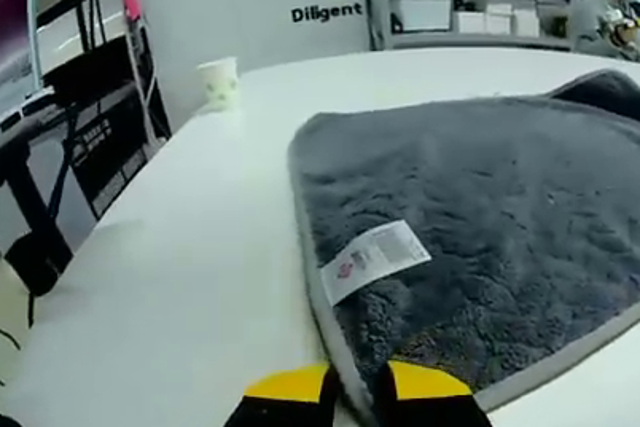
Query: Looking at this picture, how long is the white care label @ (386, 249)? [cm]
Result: 5.5 cm end to end.
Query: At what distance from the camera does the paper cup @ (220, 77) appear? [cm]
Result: Around 48.7 cm.
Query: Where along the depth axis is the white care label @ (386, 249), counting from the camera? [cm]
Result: Approximately 17.6 cm.
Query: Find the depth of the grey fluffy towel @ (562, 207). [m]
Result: 0.192 m from the camera.
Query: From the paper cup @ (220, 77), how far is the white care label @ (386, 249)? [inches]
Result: It's about 18.0 in.
